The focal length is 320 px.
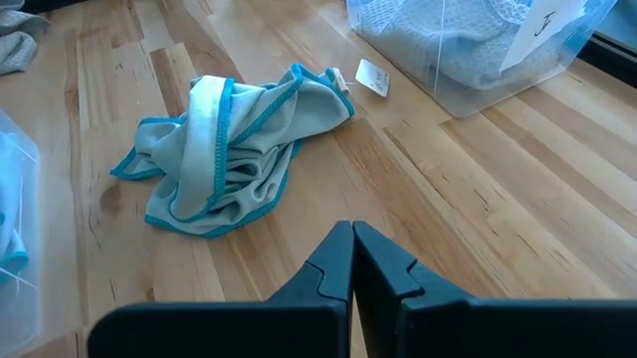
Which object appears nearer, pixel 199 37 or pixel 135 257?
pixel 135 257

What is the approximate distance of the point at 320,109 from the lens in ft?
0.94

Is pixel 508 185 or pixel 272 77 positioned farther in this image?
pixel 272 77

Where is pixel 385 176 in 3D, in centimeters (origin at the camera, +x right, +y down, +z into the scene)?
(5.2, -0.3, 27.4)

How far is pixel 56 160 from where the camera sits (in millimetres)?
312

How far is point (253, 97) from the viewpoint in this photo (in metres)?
0.24

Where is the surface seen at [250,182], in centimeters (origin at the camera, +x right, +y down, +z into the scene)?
(-5.5, 0.1, 24.2)

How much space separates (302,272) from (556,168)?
0.914ft

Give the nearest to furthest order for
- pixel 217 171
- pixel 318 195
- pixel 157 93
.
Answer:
pixel 217 171 → pixel 318 195 → pixel 157 93

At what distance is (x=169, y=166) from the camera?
0.22 metres

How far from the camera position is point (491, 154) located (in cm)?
27.8

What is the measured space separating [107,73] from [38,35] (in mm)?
182

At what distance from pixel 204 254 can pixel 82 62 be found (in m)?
0.35

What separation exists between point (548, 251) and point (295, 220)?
186 mm

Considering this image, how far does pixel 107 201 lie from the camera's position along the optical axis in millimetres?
278

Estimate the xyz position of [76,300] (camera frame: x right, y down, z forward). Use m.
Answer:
(-0.178, 0.086, 0.229)

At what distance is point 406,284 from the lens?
6.4 centimetres

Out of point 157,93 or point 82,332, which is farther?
point 157,93

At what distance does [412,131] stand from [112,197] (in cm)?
27.5

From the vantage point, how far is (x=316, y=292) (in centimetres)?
6.1

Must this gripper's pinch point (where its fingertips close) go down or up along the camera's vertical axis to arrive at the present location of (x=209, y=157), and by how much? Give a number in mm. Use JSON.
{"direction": "up", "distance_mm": 33}

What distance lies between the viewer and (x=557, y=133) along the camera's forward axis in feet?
0.93

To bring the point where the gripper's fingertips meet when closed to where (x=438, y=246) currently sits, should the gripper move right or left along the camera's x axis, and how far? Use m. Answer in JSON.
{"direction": "right", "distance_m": 0.073}

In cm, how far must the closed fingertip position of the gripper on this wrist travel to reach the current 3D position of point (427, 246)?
14.6

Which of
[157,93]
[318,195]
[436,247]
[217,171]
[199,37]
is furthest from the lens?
[199,37]

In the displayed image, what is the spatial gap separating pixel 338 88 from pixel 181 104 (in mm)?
175

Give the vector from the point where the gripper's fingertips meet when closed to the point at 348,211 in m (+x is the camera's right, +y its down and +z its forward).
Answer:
(0.009, 0.006, 0.148)
